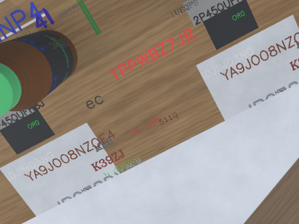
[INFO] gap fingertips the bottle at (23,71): 158 millimeters
